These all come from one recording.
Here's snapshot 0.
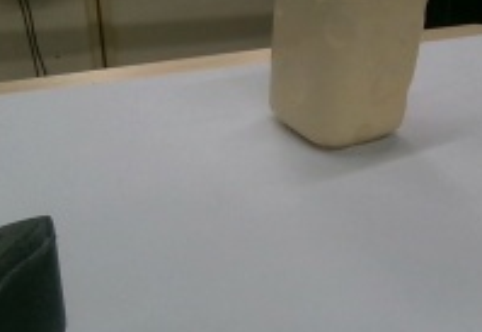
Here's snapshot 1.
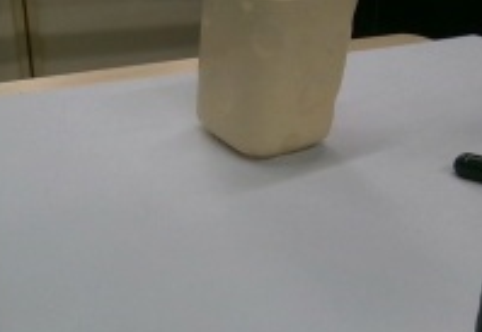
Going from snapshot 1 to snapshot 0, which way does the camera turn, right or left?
left
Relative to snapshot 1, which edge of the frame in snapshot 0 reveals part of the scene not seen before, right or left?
left
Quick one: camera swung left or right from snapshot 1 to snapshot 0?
left
